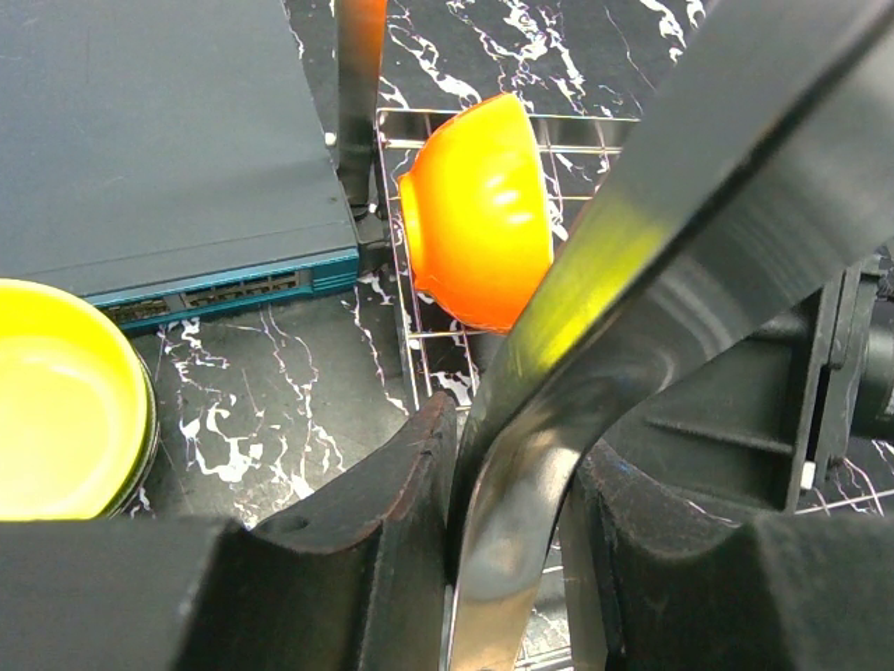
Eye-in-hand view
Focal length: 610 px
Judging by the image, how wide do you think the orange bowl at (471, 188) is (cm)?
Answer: approximately 6.2 cm
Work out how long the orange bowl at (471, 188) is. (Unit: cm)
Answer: approximately 9.6 cm
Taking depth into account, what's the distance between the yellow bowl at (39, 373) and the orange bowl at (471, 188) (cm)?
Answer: approximately 20.6 cm
